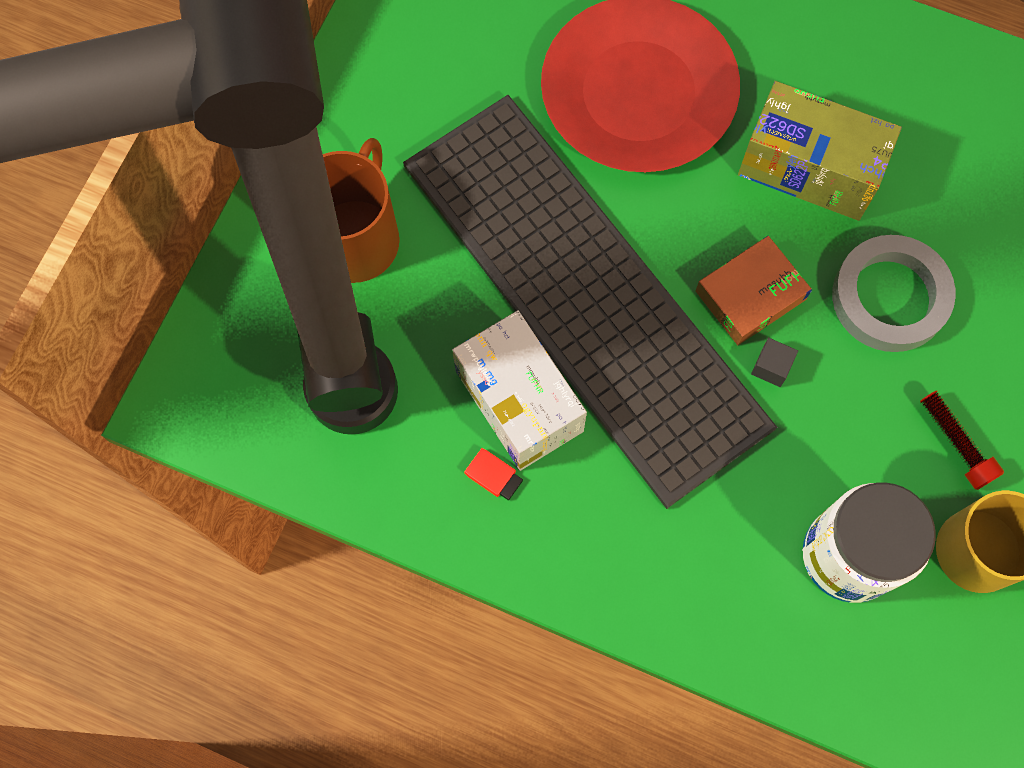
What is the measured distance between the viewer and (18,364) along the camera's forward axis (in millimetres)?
1081

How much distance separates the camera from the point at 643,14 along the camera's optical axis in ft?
4.34

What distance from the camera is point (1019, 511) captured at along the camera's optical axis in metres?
1.13

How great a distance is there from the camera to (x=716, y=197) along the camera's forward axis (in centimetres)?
127.8

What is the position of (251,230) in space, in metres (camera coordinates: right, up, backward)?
(-0.260, 0.153, -1.273)

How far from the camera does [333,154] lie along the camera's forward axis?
1.18 meters

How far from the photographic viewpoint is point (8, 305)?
2.24m

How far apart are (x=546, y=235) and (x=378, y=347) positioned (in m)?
0.20

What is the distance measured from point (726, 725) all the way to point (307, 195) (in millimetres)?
1486

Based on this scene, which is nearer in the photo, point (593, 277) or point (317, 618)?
point (593, 277)

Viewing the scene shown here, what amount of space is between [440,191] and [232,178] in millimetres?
248

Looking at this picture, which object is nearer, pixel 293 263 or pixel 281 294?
pixel 293 263

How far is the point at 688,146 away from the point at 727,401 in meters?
0.27

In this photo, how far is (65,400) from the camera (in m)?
1.19

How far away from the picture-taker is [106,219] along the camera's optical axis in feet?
3.71

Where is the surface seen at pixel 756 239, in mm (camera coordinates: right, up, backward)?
(242, 143, -1264)

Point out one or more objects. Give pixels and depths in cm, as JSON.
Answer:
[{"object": "box", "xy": [519, 390], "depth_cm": 114.8}]
